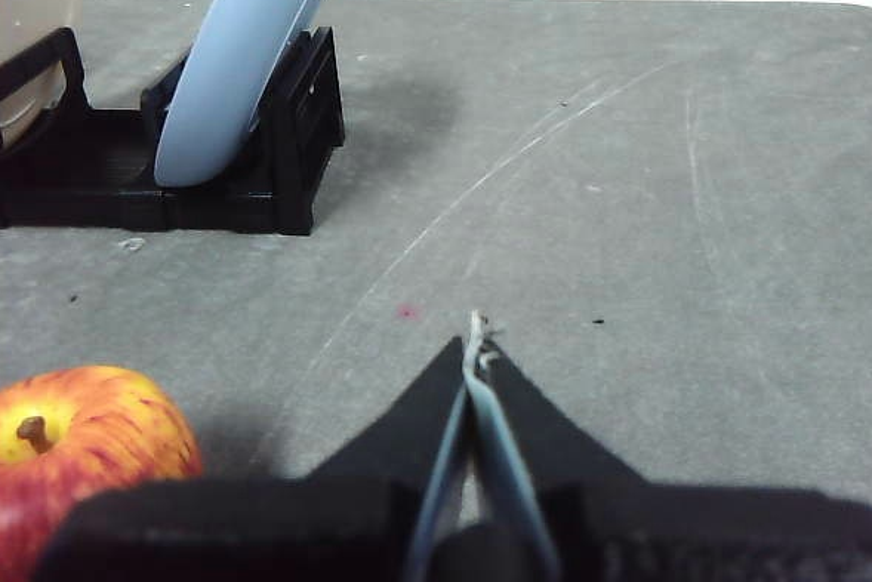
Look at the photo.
Operator: Alignment to the apple @ <79, 433>, two components please: lateral and vertical. Give it in cm.
Robot: Needs 10.4 centimetres to the left and 4.3 centimetres down to point at the apple @ <79, 433>.
Operator: How far in the gripper's pointing direction does the apple @ <79, 433> lie beyond the fingertips in cm?
Robot: 3.0 centimetres forward.
